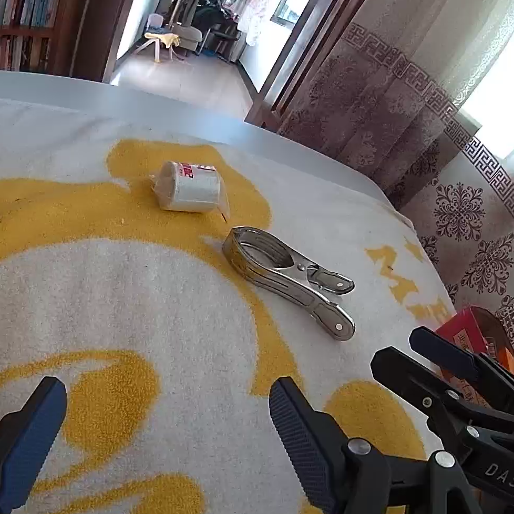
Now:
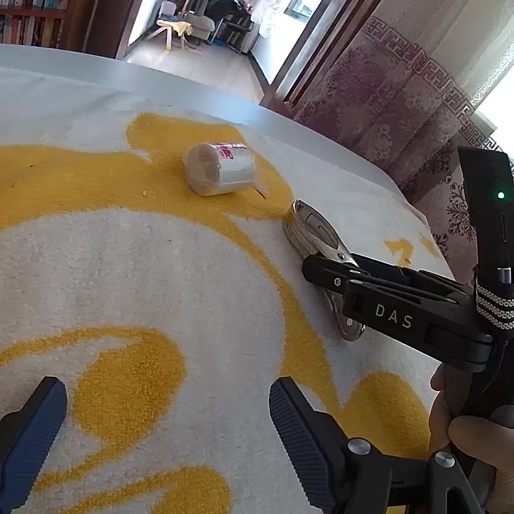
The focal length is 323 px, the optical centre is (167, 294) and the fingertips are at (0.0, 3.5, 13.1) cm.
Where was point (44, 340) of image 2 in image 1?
[32, 364]
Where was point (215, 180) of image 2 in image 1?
[171, 196]
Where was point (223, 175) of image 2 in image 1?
[178, 191]
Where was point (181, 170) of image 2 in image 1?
[158, 196]
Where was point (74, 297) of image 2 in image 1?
[58, 324]
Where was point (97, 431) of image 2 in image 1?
[81, 443]
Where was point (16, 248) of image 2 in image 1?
[5, 281]
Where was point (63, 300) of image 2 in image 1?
[49, 328]
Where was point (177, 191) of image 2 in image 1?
[154, 217]
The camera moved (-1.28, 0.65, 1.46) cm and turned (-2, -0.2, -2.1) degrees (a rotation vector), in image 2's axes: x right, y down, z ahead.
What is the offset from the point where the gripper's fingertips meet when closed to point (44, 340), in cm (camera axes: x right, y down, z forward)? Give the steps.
In image 1: (32, 364)
Lens distortion: too large to triangulate
Estimated depth ≈ 12.9 cm
Right of the camera ≈ -5.2 cm
Down from the camera ≈ 1.9 cm
From the fingertips = (right, down, depth) - fingertips = (-5.2, 1.9, 12.9) - (0.0, 3.5, 13.1) = (-5.2, -1.6, -0.2) cm
Would closing now pinch that exact spot? no
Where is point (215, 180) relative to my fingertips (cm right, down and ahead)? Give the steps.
In image 1: (171, 196)
Lens distortion: too large to triangulate
Estimated depth ≈ 20.3 cm
Right of the camera ≈ 3.2 cm
Down from the camera ≈ -7.5 cm
From the fingertips = (right, down, depth) - fingertips = (3.2, -7.5, 20.3) - (0.0, 3.5, 13.1) = (3.2, -11.0, 7.2) cm
Would closing now pinch that exact spot? no
